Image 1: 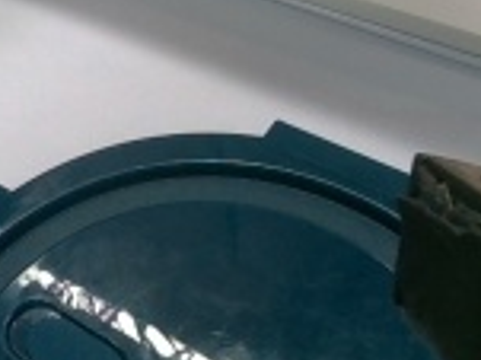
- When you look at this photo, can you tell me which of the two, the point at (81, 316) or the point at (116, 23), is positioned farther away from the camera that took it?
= point at (116, 23)
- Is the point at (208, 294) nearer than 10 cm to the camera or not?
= No
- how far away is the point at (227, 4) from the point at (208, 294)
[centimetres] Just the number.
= 17.8
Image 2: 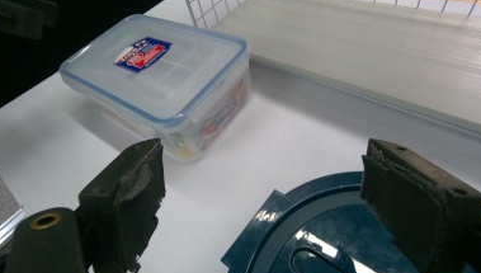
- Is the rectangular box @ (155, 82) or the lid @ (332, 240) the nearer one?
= lid
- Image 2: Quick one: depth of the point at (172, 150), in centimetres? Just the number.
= 25.2
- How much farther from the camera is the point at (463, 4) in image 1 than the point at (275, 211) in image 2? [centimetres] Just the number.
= 12.3
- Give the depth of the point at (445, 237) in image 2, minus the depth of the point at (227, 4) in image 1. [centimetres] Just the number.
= -23.2
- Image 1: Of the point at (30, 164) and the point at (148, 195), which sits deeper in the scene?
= point at (30, 164)
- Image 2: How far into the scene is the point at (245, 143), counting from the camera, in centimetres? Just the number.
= 27.4
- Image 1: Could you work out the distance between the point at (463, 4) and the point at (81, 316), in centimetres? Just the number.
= 19.7
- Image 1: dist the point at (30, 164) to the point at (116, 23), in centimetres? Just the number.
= 7.8
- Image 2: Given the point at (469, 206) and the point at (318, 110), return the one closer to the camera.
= point at (469, 206)
